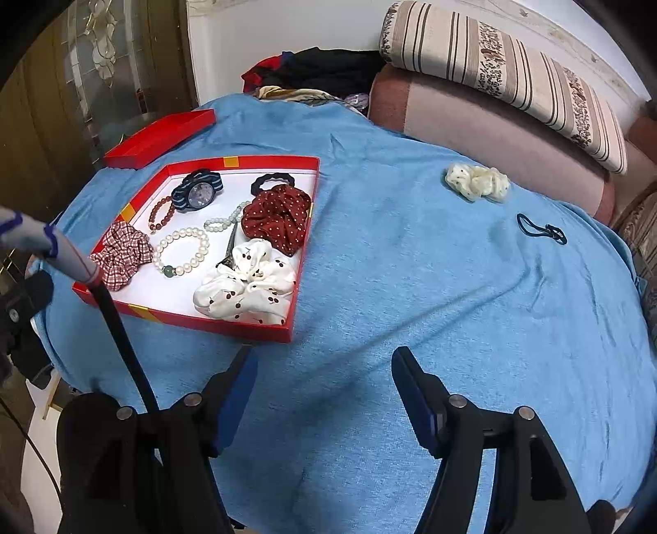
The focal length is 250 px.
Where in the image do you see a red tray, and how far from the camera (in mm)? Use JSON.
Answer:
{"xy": [296, 288], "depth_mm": 197}

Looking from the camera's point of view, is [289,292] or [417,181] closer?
[289,292]

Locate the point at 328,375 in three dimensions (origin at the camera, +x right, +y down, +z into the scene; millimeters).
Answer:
(2, 65, 168)

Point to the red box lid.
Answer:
(158, 138)

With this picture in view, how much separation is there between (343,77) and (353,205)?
1.712 feet

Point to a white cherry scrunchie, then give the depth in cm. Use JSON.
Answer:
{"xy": [251, 284], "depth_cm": 18.3}

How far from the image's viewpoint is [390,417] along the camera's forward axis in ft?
0.498

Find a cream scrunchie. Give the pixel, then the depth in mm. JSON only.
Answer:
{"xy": [476, 181], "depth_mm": 305}

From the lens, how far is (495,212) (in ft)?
0.986

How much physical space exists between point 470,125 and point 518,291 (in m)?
0.431

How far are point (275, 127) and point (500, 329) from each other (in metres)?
0.466

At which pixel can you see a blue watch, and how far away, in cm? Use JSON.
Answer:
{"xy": [197, 193], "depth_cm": 26.2}

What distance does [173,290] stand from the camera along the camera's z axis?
0.204m

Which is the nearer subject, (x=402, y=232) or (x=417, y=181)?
(x=402, y=232)

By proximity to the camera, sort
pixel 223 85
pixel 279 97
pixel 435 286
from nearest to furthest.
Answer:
pixel 435 286
pixel 279 97
pixel 223 85

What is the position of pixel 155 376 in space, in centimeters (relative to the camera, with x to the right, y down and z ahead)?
(-12.9, 7.2, 15.1)

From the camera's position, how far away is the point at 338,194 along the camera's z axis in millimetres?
285

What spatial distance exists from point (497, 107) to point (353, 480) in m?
0.684

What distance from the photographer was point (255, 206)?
229 millimetres

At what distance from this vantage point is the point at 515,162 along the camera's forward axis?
41.5 centimetres

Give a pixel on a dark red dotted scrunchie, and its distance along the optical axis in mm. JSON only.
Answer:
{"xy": [277, 218], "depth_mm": 235}

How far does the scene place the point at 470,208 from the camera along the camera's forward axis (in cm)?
30.0

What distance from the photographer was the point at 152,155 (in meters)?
0.350
